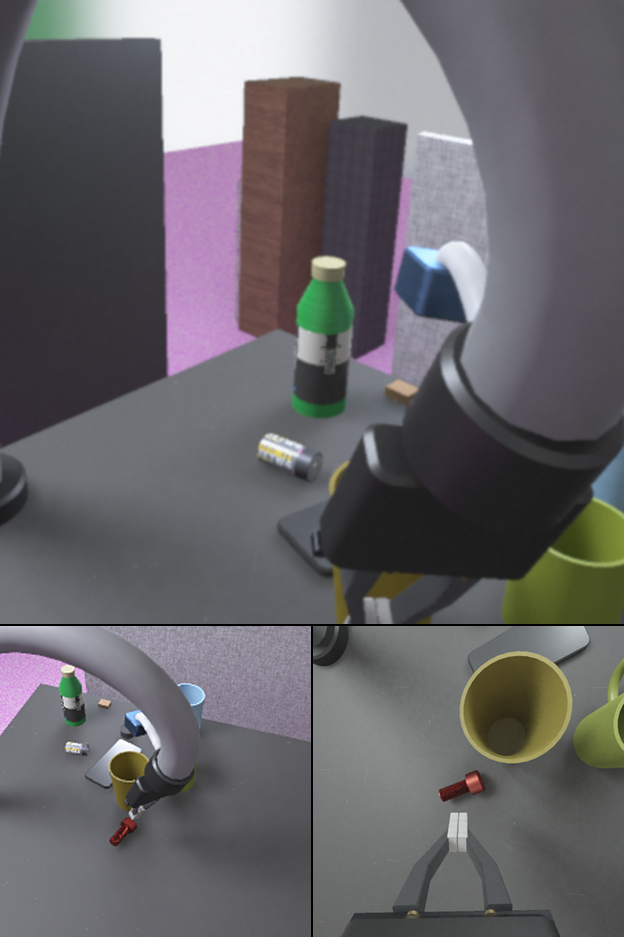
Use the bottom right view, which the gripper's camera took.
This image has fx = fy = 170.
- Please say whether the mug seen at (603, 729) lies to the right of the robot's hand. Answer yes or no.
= yes
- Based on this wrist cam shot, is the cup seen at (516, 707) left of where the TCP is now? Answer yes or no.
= no
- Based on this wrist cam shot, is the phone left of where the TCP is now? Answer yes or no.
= no
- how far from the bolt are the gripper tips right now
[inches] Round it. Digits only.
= 3
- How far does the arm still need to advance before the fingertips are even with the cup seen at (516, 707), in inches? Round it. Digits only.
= 3
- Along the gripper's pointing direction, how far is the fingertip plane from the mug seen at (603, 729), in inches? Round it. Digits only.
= 1
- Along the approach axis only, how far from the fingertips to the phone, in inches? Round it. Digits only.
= 5
